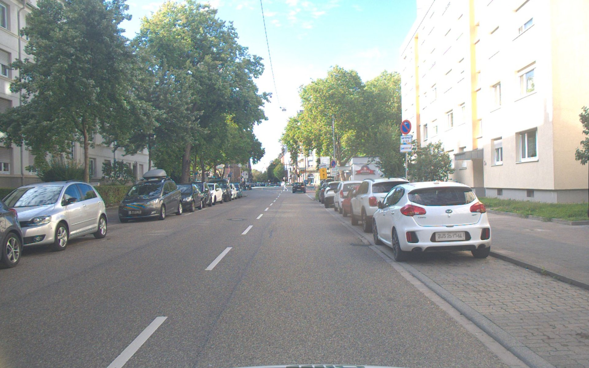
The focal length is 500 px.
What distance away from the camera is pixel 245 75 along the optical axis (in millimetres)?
46557

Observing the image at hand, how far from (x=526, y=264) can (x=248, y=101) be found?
126 feet

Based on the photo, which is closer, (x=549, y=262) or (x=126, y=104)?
(x=549, y=262)

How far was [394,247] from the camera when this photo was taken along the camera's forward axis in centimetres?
918

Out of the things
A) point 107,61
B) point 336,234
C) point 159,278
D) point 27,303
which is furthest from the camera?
point 107,61

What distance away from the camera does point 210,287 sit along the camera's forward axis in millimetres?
7006

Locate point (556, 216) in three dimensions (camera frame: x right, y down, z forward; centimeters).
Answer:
(780, 104, 1503)

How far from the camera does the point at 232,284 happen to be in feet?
23.9

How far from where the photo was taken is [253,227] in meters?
16.7

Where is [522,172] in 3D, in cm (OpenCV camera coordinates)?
(1030, -38, 2280)

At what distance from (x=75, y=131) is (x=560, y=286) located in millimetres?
20340

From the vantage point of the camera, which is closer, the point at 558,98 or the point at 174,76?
the point at 558,98

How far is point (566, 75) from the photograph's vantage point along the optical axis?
770 inches

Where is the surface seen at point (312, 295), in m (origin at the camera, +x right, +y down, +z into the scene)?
(0.18, 1.48, 6.72)

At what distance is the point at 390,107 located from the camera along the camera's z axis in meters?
78.5

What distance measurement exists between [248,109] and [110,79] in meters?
23.1

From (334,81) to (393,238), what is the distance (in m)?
65.1

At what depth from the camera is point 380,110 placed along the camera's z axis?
7725 centimetres

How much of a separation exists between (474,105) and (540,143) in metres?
9.59

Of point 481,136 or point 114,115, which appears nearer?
point 114,115

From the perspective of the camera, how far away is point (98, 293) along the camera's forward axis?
6614 millimetres

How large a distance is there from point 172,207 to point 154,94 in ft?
47.5

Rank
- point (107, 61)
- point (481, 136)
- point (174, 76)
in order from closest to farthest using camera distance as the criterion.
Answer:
point (107, 61) < point (481, 136) < point (174, 76)
